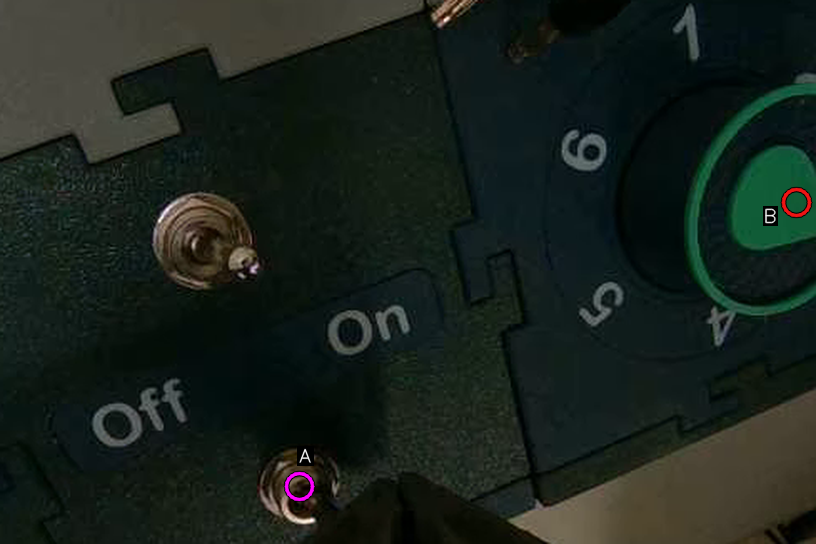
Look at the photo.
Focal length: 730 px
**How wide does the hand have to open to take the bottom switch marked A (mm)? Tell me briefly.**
The real width of the bottom switch marked A is roughly 16 mm.

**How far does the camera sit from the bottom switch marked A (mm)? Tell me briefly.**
The bottom switch marked A is at a depth of 146 mm.

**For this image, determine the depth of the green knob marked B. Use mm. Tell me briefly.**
The green knob marked B sits 130 mm from the camera.

